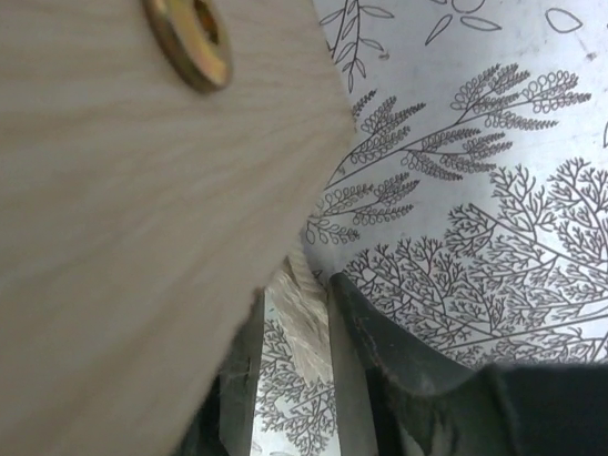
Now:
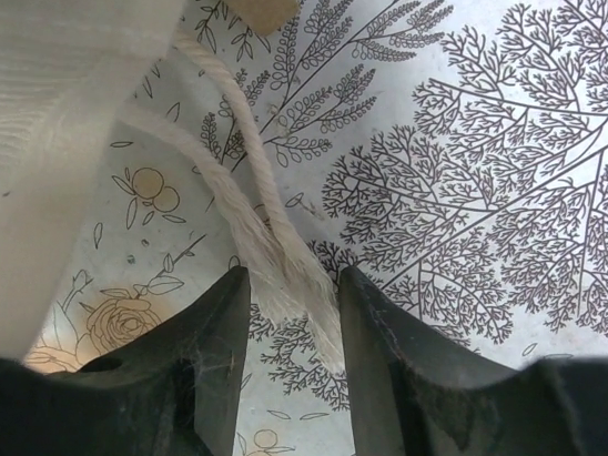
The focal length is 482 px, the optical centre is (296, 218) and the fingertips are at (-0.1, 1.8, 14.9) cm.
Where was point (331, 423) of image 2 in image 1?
out of view
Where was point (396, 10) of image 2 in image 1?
[455, 132]
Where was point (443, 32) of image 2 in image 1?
[495, 165]
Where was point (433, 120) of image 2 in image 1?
[462, 241]
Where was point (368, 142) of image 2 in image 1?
[395, 244]
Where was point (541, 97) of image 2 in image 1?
[575, 249]
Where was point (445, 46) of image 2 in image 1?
[493, 177]
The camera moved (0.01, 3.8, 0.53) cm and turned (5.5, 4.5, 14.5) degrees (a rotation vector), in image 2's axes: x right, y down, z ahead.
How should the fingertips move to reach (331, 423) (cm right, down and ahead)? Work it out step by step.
Match in image 1: out of view, so can't triangulate
Depth ≈ 16.6 cm
Right of the camera = (x - centre x) · depth / focal length = (331 - 296) · 16.6 / 482 = 1.2 cm
Down from the camera = (y - centre y) · depth / focal length = (423 - 218) · 16.6 / 482 = 7.1 cm
Offset = (right, down, depth) - fingertips = (1.2, 7.1, 16.6) - (-0.1, 1.8, 14.9) = (1.3, 5.3, 1.7) cm
If I closed now, would that point be between the fingertips? no
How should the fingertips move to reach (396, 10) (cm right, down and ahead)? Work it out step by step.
Match in image 1: (455, 132)
Lens distortion: small
With the camera's turn undone = (455, 132) rotated by (-5.5, -4.5, -14.5) degrees = (393, 149)
Disparity in y = 149 - 10 = 139 px
Pixels from centre = 149 - 218 = -69 px
Depth = (focal length · move down - pixels from centre · move ahead) / disparity = (482 · 3.8 - (-69) · 0.53) / 139 = (1831.6 - (-36.57)) / 139 = 1868.17 / 139 = 13.4 cm
Right of the camera = (x - centre x) · depth / focal length = (396 - 296) · 13.4 / 482 = 2.8 cm
Down from the camera = (y - centre y) · depth / focal length = (10 - 218) · 13.4 / 482 = -5.8 cm
Offset = (right, down, depth) - fingertips = (2.8, -5.8, 13.4) - (-0.1, 1.8, 14.9) = (2.9, -7.6, -1.5) cm
If I closed now, would that point be between the fingertips? no
